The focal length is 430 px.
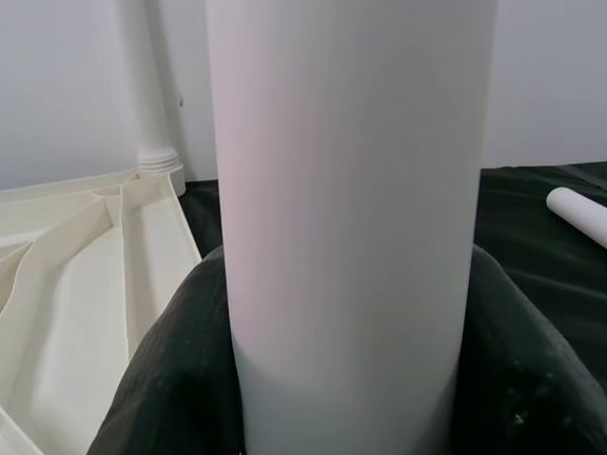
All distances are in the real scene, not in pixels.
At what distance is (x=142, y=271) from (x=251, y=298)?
0.281 metres

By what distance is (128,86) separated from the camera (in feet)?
1.501

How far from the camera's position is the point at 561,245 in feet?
1.086

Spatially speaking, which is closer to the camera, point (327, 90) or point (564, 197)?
point (327, 90)

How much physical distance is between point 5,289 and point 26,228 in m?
0.129

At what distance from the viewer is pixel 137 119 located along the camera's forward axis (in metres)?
0.466

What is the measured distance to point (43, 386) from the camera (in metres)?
0.219

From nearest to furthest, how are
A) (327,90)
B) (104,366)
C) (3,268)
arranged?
(327,90) → (104,366) → (3,268)

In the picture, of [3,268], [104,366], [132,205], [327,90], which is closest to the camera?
[327,90]

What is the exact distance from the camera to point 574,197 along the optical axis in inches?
14.53

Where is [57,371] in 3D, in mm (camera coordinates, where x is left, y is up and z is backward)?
(134, -79, -231)

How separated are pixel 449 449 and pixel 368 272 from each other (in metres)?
0.033

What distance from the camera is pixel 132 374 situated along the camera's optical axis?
0.057 meters

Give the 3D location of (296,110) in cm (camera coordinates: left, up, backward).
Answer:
(0.1, 1.5, -5.4)

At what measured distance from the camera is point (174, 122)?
18.84 inches

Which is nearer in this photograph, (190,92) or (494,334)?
(494,334)

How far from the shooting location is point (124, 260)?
325mm

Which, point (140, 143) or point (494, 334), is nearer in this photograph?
point (494, 334)

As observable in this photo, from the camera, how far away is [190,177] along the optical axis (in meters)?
0.504

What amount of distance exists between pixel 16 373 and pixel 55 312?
6.1cm

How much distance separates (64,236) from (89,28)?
0.229 meters

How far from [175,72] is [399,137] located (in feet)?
1.529

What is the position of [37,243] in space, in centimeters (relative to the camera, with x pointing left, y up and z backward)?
(21.8, -1.3, -34.2)
